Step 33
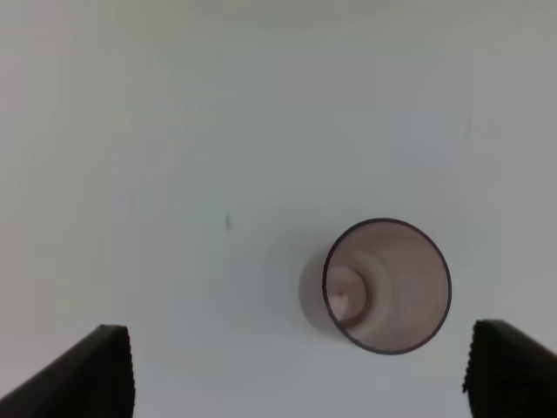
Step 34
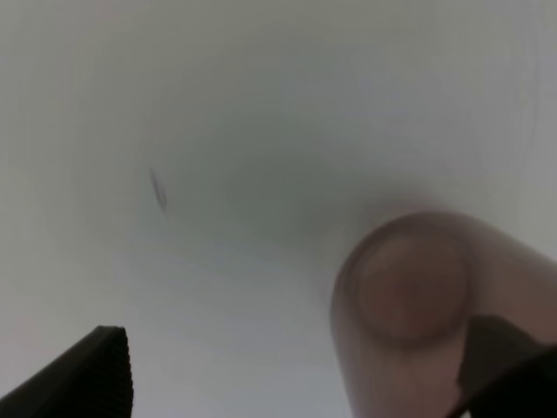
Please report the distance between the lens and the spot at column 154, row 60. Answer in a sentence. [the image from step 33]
Its depth is about 37.3cm.
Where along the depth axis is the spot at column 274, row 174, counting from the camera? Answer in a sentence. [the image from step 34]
I'd estimate 16.3cm.
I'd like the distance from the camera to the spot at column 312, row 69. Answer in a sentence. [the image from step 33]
I'd say 39.0cm.
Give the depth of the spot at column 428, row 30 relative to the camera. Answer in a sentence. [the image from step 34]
I'd say 15.4cm.
